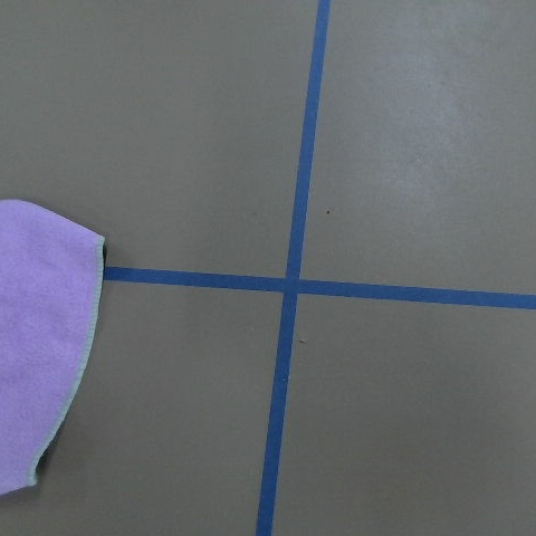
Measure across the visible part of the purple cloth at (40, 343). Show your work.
Physical size ≈ 16.7 cm
Edges: (40, 208), (40, 456)
Size in the image = 456 − 208 = 248 px
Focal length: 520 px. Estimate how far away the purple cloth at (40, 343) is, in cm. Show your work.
Distance = focal length × physical size / size in the image = 520 × 16.7 / 248 = 35.0 cm
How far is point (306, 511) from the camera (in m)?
0.324
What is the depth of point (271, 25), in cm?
41.9
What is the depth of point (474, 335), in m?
0.349
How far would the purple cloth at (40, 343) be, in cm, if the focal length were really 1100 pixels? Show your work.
Distance = focal length × physical size / size in the image = 1100 × 16.7 / 248 = 74.1 cm
